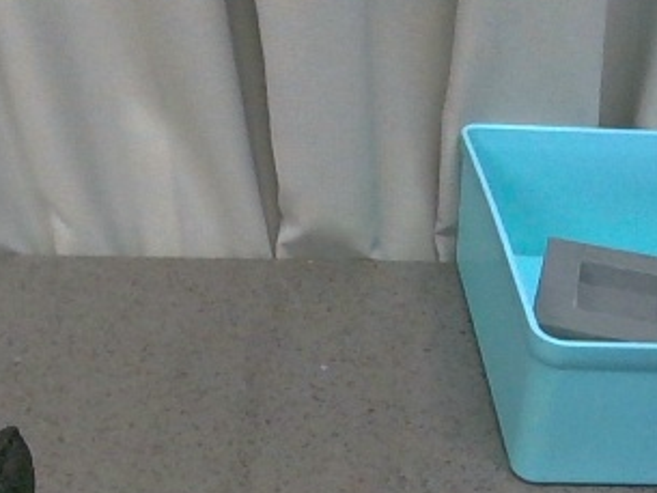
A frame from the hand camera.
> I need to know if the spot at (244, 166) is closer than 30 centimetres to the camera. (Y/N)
N.
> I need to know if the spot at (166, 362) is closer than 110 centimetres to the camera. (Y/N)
Y.
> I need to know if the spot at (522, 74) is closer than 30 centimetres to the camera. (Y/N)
N.
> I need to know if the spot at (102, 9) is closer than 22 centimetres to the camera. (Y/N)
N.
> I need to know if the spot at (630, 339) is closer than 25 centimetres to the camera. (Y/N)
N.
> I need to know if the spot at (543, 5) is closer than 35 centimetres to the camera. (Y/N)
N.
